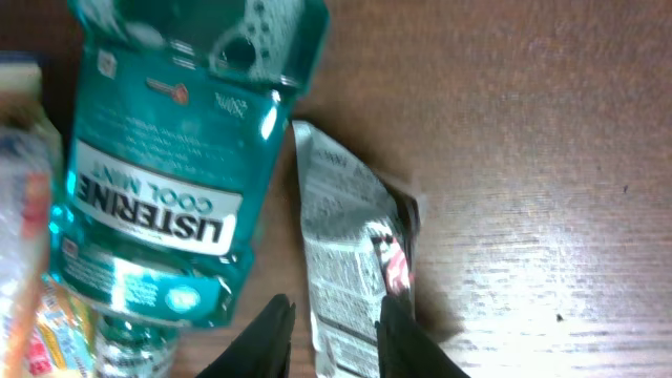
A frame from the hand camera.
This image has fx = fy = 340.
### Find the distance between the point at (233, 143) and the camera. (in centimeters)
10.8 centimeters.

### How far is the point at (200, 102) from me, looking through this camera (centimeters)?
10.2 centimeters.

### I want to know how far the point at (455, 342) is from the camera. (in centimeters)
16.5 centimeters.

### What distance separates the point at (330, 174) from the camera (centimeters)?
12.9 centimeters.

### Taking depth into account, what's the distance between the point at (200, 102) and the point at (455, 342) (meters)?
0.156 meters.

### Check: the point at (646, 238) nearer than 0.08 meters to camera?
No.

